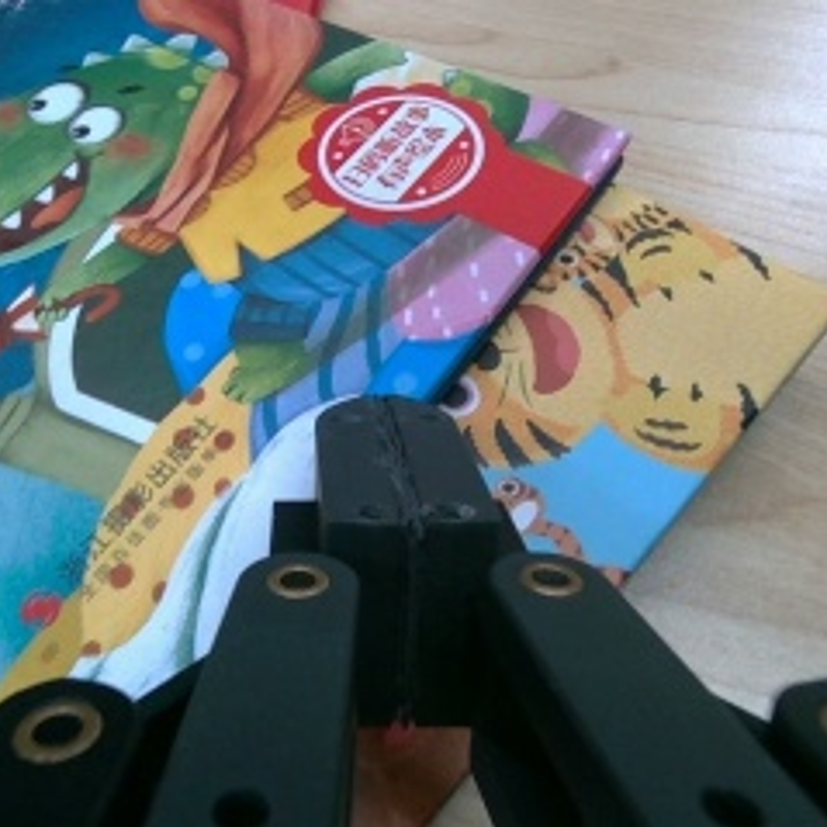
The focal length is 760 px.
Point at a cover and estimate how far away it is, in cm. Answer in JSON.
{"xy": [652, 340], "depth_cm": 12.3}
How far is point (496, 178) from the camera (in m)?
0.135
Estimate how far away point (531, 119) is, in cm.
14.1
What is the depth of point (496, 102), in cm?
14.5
